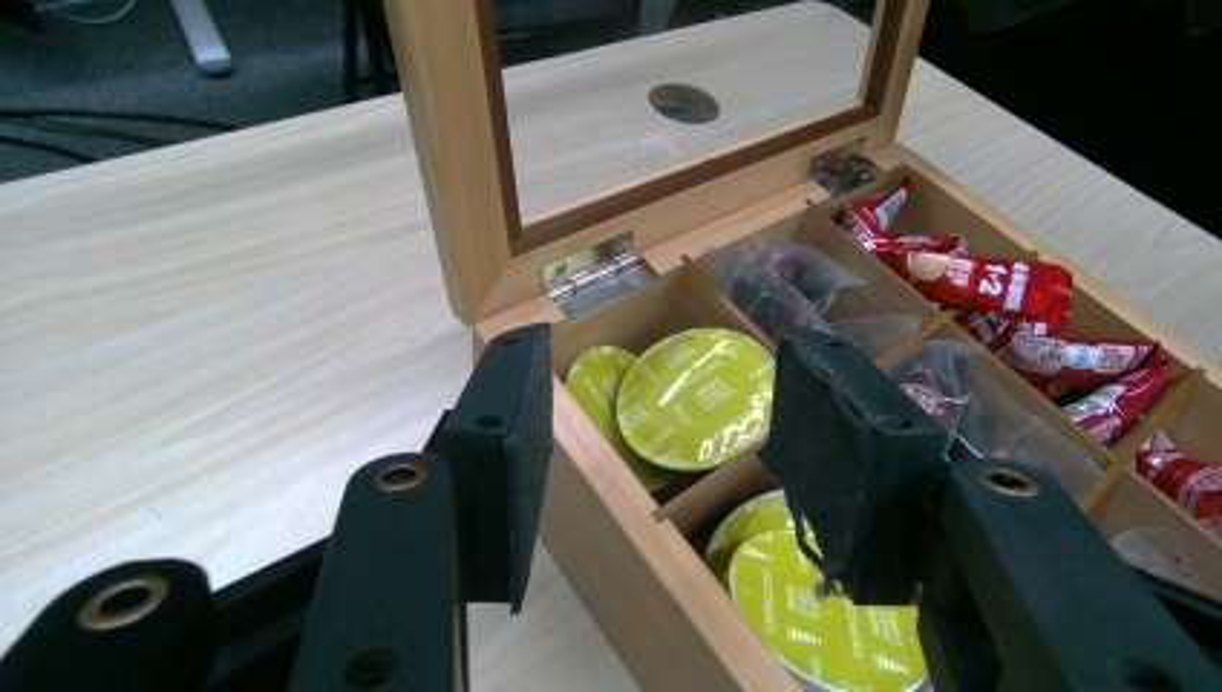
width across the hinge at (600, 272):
0.019 m
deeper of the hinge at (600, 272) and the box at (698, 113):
the box
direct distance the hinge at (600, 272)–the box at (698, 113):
0.279 m
